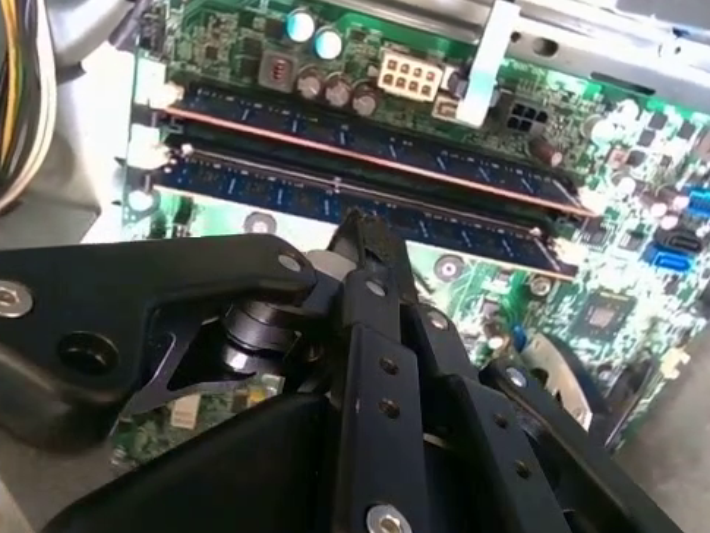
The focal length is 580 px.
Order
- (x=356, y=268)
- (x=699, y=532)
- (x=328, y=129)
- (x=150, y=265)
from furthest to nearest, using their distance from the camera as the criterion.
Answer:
(x=699, y=532) > (x=328, y=129) > (x=356, y=268) > (x=150, y=265)

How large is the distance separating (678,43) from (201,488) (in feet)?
0.725

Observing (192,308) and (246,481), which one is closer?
(246,481)

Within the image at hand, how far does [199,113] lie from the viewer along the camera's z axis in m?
0.165

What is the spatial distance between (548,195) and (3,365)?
0.163 metres

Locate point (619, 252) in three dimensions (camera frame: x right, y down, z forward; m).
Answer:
(0.105, -0.006, 0.230)

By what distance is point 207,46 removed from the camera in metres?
0.183

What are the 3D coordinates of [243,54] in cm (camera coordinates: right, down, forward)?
(-3.6, -6.8, 18.5)

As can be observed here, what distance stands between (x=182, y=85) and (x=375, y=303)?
107mm

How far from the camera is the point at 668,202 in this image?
0.210 metres

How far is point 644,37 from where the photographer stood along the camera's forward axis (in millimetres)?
204

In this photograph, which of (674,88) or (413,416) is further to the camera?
(674,88)

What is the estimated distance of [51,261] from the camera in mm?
78

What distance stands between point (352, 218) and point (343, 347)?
2.53 inches

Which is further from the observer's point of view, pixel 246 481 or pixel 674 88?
pixel 674 88

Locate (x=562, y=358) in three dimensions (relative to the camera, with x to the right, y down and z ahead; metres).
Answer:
(0.073, 0.032, 0.203)

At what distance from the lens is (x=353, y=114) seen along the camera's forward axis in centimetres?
18.9

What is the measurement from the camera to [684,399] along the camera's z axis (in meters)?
0.257

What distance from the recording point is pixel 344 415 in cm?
7.7

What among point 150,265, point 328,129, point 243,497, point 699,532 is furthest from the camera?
point 699,532

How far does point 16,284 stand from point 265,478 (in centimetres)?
3.9

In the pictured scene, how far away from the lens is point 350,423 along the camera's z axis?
0.246 feet

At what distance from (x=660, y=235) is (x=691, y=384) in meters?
0.079
